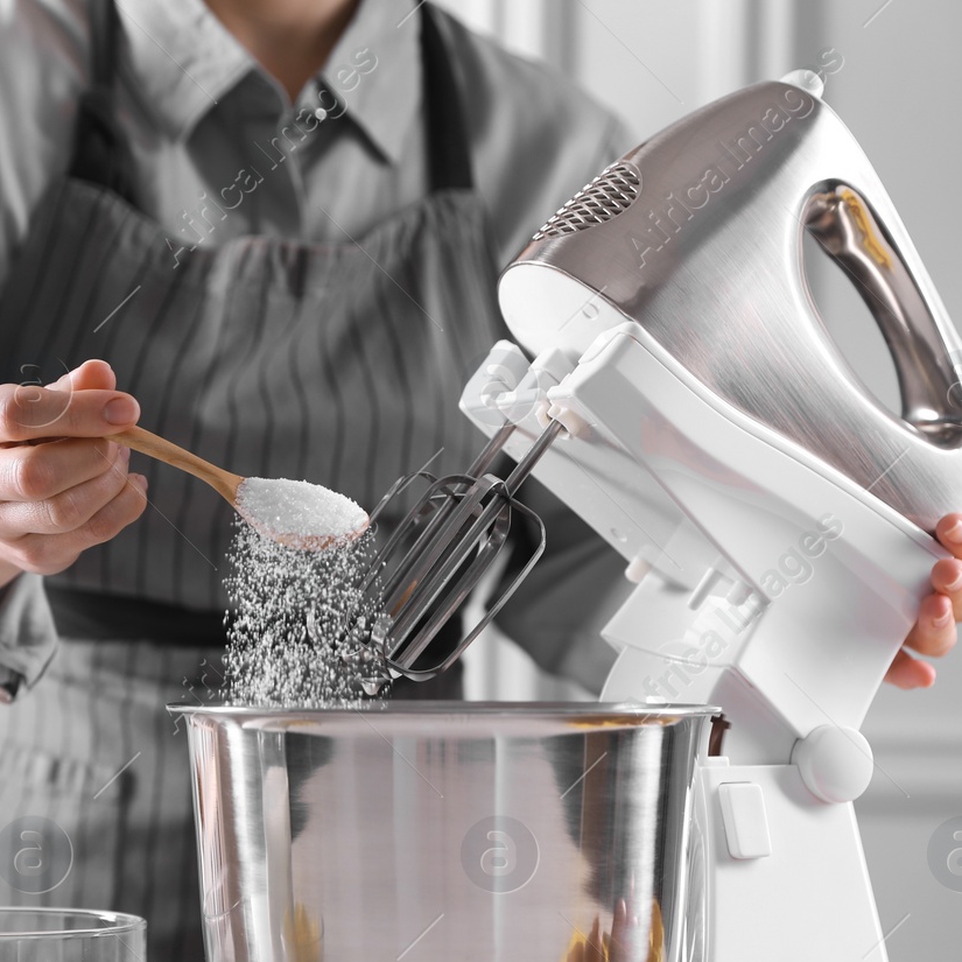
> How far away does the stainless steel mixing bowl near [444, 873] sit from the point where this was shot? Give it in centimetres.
I'd say 85.2 centimetres.
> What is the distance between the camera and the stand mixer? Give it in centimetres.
The depth is 87.4 centimetres.
